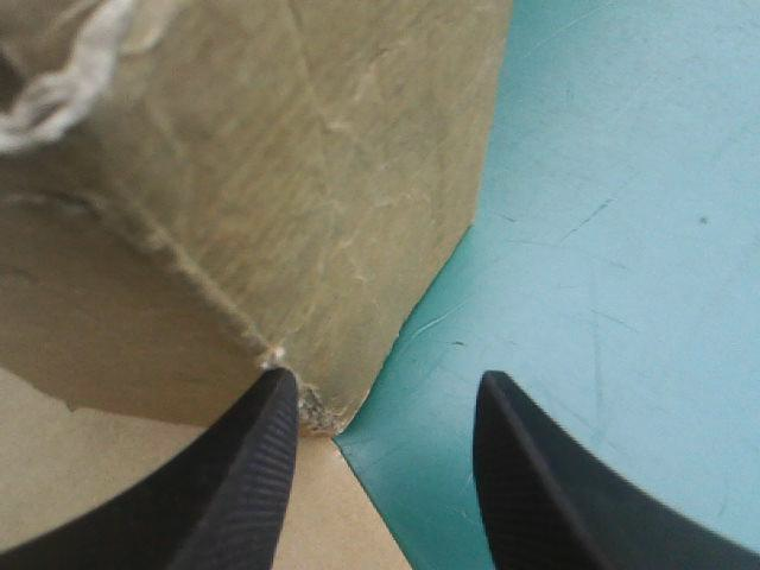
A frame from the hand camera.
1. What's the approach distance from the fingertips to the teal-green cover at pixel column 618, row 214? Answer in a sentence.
Projected onto the approach axis, the distance from the fingertips to the teal-green cover at pixel column 618, row 214 comes to 12.1 centimeters.
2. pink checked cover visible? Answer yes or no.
No.
